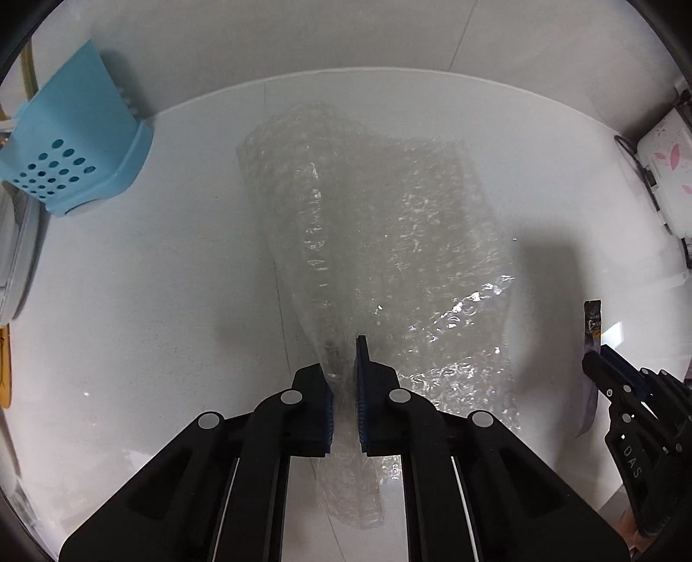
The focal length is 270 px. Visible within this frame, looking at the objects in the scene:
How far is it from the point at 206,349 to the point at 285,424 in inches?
3.77

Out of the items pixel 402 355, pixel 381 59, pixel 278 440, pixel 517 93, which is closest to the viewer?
pixel 278 440

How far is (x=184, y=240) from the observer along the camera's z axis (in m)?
0.154

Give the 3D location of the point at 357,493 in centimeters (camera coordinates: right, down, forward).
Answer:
(0.8, 12.0, 11.9)

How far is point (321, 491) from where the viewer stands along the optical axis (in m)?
0.121

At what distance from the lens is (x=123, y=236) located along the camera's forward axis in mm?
153

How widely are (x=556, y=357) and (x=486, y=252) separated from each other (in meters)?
0.099

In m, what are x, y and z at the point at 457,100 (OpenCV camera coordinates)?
(0.111, -0.178, 0.196)

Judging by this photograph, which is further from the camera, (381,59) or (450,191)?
(381,59)

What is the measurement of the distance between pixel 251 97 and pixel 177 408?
25.3 cm

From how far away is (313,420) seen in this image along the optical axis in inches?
2.83

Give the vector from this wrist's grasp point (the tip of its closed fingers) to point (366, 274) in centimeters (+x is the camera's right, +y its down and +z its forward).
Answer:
(1.3, -4.0, 1.7)

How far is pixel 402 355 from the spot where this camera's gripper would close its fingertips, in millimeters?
33

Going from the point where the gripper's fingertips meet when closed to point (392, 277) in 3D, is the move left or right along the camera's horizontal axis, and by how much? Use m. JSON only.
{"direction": "right", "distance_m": 0.028}

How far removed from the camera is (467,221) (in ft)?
0.534

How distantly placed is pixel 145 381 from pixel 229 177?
0.501 feet

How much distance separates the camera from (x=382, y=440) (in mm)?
65

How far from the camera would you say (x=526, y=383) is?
141 mm

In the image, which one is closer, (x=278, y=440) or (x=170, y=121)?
(x=278, y=440)

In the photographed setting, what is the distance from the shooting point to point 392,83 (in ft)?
0.642

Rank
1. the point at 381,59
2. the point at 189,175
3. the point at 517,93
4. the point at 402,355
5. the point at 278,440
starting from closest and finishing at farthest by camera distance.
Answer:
the point at 278,440 → the point at 402,355 → the point at 189,175 → the point at 381,59 → the point at 517,93

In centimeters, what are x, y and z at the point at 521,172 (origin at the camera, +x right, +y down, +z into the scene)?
(15.6, -9.8, 18.0)

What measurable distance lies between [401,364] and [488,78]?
328mm

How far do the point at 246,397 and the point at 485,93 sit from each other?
35.4 centimetres

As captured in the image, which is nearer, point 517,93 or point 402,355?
point 402,355

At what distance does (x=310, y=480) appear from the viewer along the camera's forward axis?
124 millimetres

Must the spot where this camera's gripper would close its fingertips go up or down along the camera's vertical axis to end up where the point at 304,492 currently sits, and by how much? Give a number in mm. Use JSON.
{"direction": "down", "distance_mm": 89}
